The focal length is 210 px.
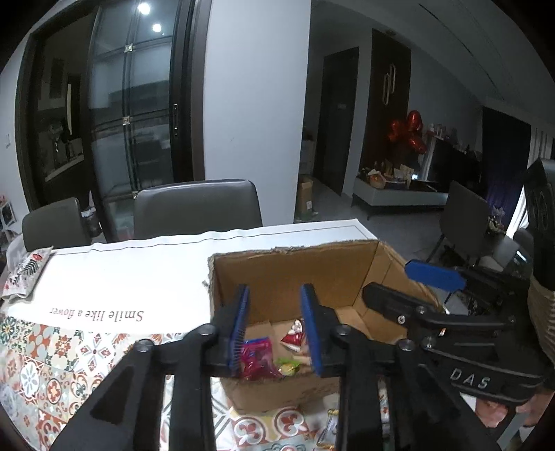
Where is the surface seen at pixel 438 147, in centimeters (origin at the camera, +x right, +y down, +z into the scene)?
(246.1, -132.8, 229.9)

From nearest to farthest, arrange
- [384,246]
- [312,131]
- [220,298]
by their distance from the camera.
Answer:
[220,298], [384,246], [312,131]

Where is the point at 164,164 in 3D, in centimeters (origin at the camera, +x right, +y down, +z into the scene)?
(-70.0, -45.1, 117.6)

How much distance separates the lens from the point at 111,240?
127.8cm

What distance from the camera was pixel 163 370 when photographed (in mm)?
65

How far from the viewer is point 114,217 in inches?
48.99

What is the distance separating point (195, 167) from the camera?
1150 mm

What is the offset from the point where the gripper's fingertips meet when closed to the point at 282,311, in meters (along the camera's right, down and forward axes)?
(0.012, 0.078, 0.177)

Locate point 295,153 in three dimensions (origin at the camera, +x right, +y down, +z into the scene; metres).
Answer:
(0.131, -0.521, 1.277)

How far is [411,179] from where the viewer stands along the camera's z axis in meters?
2.207

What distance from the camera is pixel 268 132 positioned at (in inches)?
45.48

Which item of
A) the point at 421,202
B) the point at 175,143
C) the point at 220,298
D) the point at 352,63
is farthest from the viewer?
the point at 421,202

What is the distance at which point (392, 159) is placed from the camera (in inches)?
89.60

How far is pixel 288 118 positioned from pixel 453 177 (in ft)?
11.004

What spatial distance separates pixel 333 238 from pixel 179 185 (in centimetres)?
45.9

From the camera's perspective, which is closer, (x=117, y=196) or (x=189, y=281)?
(x=189, y=281)

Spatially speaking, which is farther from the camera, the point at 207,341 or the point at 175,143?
the point at 175,143

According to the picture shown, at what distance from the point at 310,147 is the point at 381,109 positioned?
150.4 centimetres

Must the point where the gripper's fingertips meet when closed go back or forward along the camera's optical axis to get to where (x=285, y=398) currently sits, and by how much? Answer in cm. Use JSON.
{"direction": "forward", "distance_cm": 3.0}

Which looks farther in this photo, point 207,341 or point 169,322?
point 169,322

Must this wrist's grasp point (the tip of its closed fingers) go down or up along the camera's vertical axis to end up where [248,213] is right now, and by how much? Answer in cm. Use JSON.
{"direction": "up", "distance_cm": 9.7}

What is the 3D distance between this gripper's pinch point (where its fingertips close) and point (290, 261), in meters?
0.128

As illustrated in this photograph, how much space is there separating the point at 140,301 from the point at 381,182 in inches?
90.47

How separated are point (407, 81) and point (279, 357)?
9.857 ft

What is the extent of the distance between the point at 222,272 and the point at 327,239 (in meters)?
0.373

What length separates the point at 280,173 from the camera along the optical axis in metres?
1.323

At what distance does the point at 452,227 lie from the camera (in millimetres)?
1112
